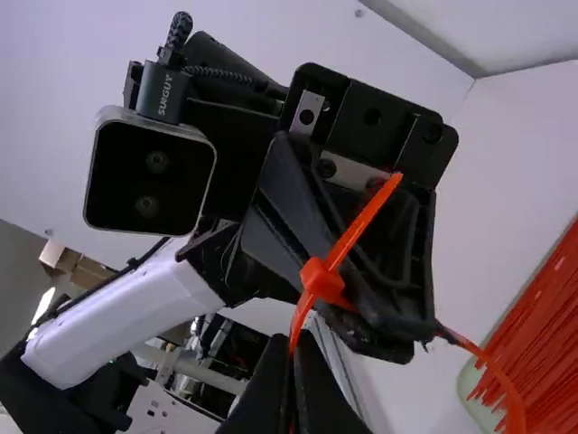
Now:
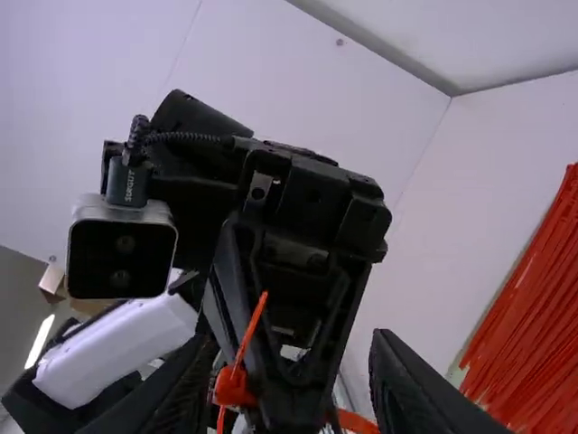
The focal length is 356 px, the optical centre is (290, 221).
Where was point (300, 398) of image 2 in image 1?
on the gripper
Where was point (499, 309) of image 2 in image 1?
[522, 310]
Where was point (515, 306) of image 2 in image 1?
[540, 307]
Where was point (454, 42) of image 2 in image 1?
[485, 16]
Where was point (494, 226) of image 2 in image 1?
[518, 219]
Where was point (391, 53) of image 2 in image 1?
[412, 28]
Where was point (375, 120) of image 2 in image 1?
hidden
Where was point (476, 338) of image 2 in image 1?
[493, 339]
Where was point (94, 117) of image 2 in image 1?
[92, 85]
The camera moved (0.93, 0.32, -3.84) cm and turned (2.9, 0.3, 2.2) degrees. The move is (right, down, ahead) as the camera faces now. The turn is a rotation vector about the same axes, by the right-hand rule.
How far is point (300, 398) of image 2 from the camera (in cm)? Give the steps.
Same point in image 1: it moves with the camera, so can't triangulate
Estimated depth ≈ 10.3 cm
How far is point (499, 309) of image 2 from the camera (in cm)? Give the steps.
Same point in image 1: (522, 310)
Lens distortion: small
With the camera's turn undone = (522, 310) rotated by (-2.9, -0.3, -2.2) degrees = (526, 320)
Parallax in x = 526 - 499 = 27 px
Pixels from centre = 526 - 290 = 236 px
Depth = (focal length × move right - pixels from centre × move ahead) / parallax = (356 × 0.93 - 236 × (-3.84)) / 27 = (331.08 - (-906.24)) / 27 = 1237.32 / 27 = 45.8 cm
